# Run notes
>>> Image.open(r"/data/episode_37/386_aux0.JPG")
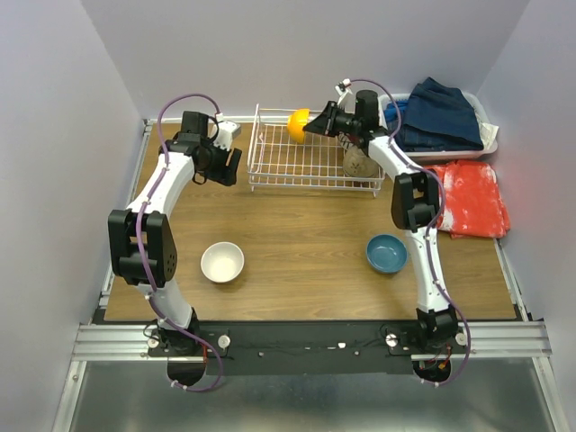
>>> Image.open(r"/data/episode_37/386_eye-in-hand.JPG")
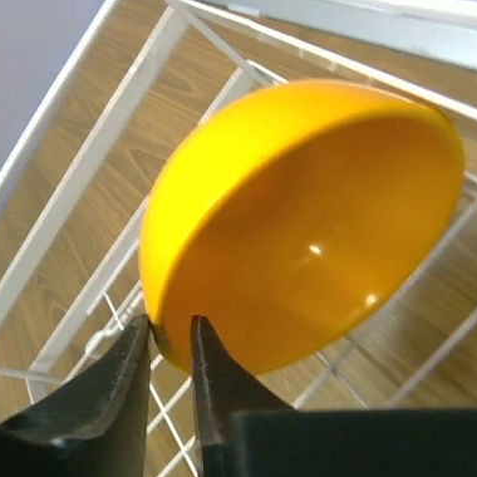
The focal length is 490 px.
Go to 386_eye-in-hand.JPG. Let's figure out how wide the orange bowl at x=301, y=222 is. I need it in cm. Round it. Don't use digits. Nine centimetres
